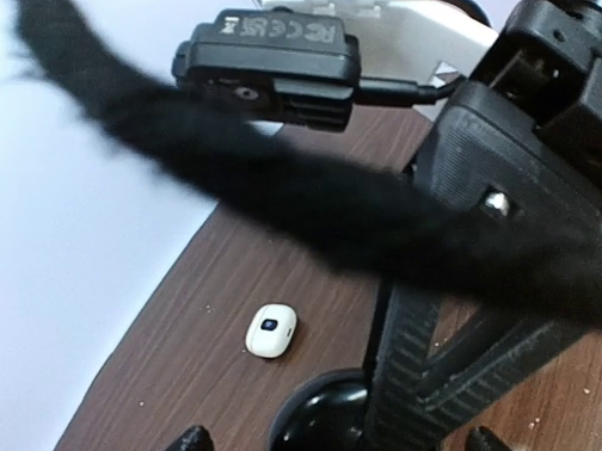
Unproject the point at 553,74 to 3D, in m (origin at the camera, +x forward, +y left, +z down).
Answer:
(0.070, -0.053, -0.033)

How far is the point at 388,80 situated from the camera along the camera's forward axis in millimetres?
109

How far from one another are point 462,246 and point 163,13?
0.655 meters

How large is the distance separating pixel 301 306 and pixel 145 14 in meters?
0.508

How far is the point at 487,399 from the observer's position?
82mm

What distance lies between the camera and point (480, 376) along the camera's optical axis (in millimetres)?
83

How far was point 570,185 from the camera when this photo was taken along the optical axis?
0.247 feet

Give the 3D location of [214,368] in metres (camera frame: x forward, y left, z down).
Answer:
(0.395, 0.092, 0.147)

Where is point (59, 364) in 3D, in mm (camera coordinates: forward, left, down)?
(484, 351, 193)

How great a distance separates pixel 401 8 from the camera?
9.4 cm

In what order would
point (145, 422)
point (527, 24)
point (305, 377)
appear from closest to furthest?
point (527, 24) < point (305, 377) < point (145, 422)

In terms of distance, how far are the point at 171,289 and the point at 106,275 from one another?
103 mm

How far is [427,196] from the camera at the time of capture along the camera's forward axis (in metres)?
0.084

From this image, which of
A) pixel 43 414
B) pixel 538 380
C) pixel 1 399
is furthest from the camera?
pixel 43 414

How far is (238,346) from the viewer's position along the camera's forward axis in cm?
39.9

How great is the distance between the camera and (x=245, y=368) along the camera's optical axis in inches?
14.71

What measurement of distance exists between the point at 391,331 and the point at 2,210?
542 mm

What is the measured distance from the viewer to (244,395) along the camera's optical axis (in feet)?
1.154

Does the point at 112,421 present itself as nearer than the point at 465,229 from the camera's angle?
No

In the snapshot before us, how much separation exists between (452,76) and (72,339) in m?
0.580

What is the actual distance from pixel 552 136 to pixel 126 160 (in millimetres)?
580

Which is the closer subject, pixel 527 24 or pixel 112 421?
pixel 527 24

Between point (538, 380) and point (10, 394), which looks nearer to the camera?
point (538, 380)
